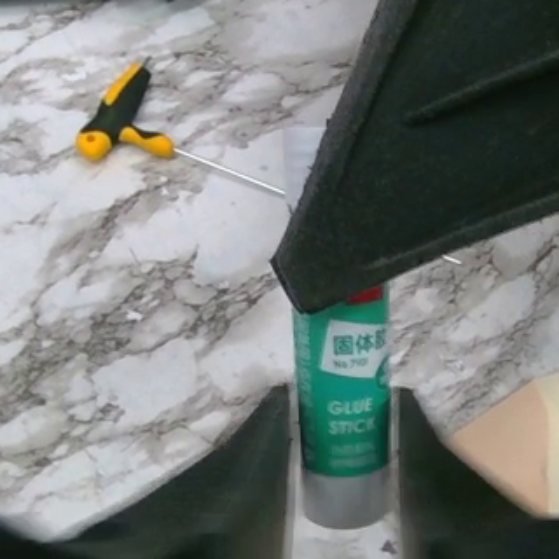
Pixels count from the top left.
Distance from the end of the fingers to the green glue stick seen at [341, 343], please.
0.7 in.
